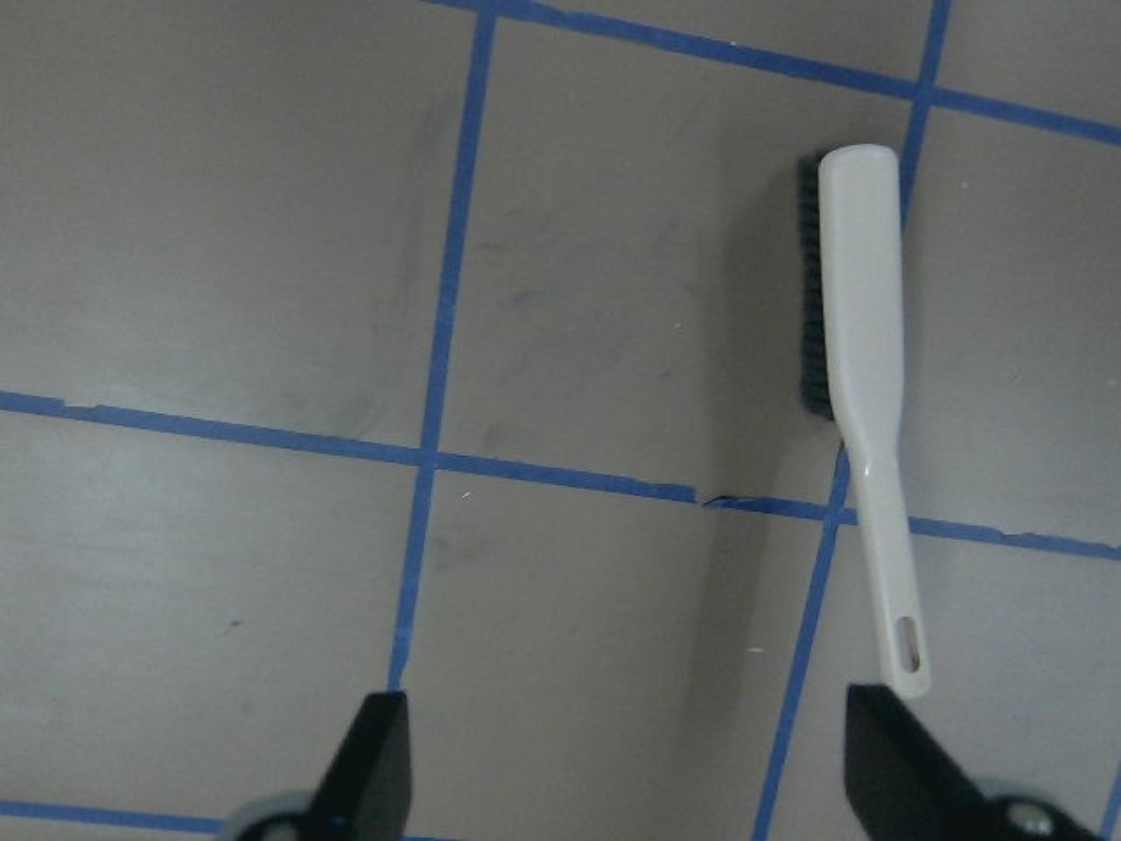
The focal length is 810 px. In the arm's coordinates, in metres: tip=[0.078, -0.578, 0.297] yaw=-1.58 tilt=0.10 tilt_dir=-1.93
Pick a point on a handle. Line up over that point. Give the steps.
Handle: at (859, 176)
Where the gripper would land: (539, 458)
Offset right in the picture ≈ 0.156 m
Offset up in the picture ≈ 0.144 m
Picture right, in the arm's axes = (cos(yaw), sin(yaw)) = (cos(-1.58), sin(-1.58)) = (-0.009, -1.000)
Picture up, in the arm's axes = (-sin(yaw), cos(yaw)) = (1.000, -0.009)
Move = offset right * picture right + offset up * picture up = 0.156 * (-0.009, -1.000) + 0.144 * (1.000, -0.009) = (0.143, -0.157) m
Goal = tip + move = (0.078, -0.578) + (0.143, -0.157) = (0.221, -0.735) m
Length of the move = sqrt(0.143^2 + (-0.157)^2) = 0.212 m
Lined up to begin with (within 0.02 m)? 0.212 >= 0.02, so no
